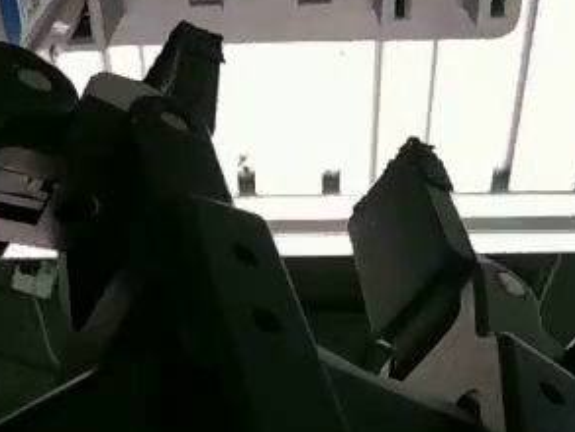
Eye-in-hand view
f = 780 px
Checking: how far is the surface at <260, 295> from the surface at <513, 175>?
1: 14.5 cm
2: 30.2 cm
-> 2
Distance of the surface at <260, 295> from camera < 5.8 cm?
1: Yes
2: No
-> 2
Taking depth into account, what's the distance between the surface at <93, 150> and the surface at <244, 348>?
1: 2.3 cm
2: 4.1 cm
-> 2
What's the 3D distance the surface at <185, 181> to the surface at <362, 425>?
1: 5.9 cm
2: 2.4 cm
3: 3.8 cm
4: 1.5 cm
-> 3
